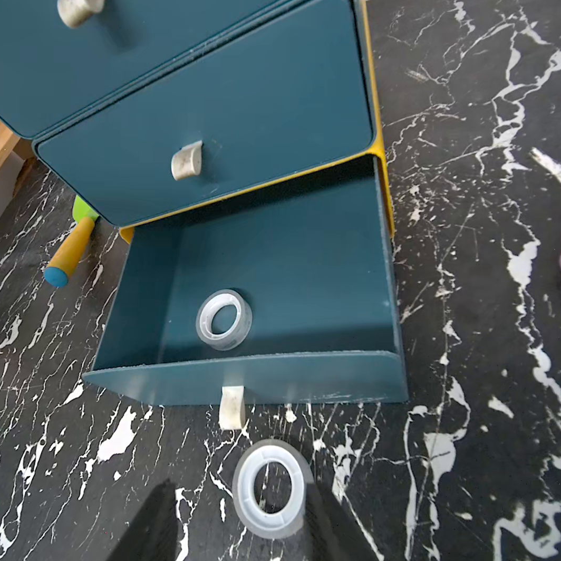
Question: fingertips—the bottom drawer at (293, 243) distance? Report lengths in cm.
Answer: 21 centimeters

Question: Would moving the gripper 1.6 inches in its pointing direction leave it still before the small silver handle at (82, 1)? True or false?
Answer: true

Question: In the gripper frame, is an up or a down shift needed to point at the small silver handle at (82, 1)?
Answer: up

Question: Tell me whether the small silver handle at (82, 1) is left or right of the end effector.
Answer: left

